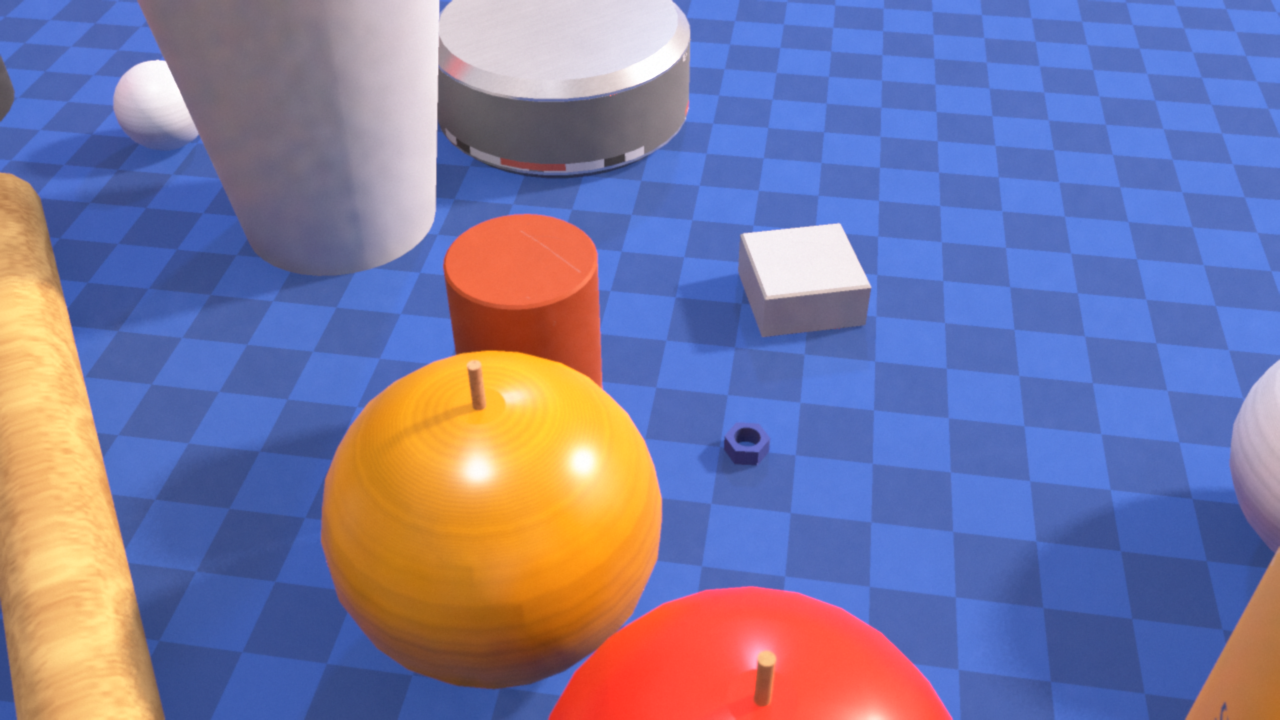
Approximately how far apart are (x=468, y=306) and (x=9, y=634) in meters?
0.110

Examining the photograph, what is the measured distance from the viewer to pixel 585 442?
0.224 metres

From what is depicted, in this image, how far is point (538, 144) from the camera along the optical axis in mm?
375

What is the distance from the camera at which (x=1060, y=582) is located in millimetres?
270

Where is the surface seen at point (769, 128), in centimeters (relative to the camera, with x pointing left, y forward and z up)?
(-4.3, 41.0, 7.8)

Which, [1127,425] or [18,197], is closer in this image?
[1127,425]

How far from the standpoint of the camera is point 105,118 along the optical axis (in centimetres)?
41.7

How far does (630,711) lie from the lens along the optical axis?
17.8cm

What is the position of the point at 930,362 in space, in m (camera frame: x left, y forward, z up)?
(-0.077, 0.324, -0.001)

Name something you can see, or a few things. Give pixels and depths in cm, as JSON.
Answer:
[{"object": "block", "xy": [803, 280], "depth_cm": 32.6}, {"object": "can", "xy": [562, 82], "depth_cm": 36.5}]

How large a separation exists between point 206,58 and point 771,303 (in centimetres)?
15.4

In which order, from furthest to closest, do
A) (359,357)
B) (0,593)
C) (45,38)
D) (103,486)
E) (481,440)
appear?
1. (45,38)
2. (359,357)
3. (103,486)
4. (0,593)
5. (481,440)

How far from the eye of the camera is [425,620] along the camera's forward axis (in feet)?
0.709

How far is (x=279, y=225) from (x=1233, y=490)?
0.837 feet

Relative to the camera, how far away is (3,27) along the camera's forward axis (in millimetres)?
466

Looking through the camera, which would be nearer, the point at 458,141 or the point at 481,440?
the point at 481,440

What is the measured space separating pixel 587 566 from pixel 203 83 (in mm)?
170

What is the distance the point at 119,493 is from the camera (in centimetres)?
29.1
